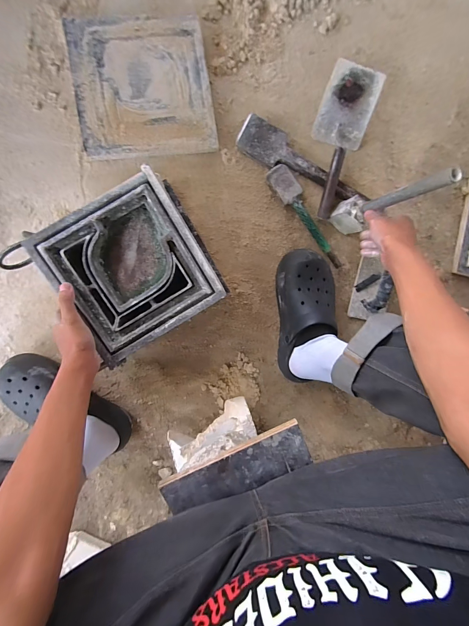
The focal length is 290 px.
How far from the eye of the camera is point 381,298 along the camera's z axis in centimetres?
60.0

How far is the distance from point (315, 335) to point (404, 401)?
7.44 inches

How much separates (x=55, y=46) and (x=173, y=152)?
0.296m

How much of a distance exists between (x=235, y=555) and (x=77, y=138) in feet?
2.389

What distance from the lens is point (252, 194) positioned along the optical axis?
0.604 meters

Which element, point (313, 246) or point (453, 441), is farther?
point (313, 246)

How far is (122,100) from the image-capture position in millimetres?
548

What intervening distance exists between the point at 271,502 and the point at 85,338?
0.353 metres

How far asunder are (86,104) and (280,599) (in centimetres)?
74.2

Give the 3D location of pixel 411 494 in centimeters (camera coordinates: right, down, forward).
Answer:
(19.0, 19.5, 31.3)

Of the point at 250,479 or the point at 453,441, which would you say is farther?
the point at 250,479

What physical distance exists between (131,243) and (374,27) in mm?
694

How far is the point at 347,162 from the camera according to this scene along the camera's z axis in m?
0.627

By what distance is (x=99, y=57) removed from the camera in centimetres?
54.3

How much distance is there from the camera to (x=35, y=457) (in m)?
0.318

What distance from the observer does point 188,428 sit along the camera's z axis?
0.657 meters

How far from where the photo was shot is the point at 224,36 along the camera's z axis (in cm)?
58.9

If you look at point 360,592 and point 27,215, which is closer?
point 360,592

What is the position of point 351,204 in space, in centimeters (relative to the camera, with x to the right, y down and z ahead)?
(22.4, -20.9, 56.2)

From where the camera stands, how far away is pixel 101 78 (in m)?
0.545

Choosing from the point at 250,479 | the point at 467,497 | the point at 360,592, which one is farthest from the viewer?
the point at 250,479

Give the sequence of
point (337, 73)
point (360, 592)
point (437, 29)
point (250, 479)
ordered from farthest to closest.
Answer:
point (437, 29)
point (337, 73)
point (250, 479)
point (360, 592)

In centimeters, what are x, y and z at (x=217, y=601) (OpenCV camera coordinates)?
(-1.5, 24.5, 24.8)
